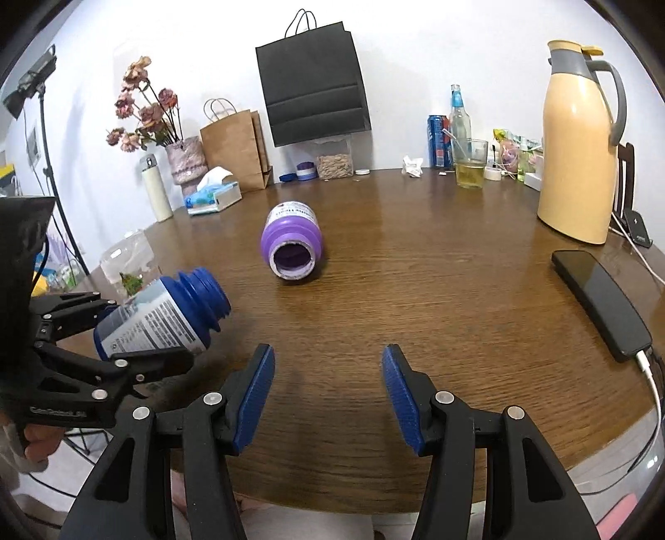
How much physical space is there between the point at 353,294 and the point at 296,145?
2.110 feet

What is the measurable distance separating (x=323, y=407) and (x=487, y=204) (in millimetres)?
407

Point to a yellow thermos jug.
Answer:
(582, 146)

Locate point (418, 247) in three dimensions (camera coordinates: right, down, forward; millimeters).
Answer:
(101, -39, 277)

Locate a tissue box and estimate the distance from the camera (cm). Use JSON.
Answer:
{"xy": [214, 197], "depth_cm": 56.1}

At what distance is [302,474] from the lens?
10.6 centimetres

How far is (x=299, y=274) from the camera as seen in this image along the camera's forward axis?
24.2 cm

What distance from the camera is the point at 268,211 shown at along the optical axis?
1.614 feet

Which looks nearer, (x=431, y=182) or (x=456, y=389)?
(x=456, y=389)

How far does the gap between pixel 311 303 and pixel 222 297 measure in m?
0.089

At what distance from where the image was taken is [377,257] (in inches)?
10.72

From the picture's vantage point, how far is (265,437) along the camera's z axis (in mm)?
128

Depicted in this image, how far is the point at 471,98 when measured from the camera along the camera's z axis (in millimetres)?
505

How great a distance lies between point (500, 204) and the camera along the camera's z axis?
1.185ft

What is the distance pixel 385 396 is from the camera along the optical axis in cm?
14.1

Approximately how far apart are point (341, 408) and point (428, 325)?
0.090 meters

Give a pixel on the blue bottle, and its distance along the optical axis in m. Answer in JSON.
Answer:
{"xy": [166, 316], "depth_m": 0.126}

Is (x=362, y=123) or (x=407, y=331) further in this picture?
(x=362, y=123)

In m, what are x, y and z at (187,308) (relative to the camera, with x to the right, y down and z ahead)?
(-0.084, 0.016, 0.135)

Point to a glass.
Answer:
[470, 164]

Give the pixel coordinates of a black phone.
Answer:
(599, 299)

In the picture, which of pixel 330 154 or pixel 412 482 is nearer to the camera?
pixel 412 482
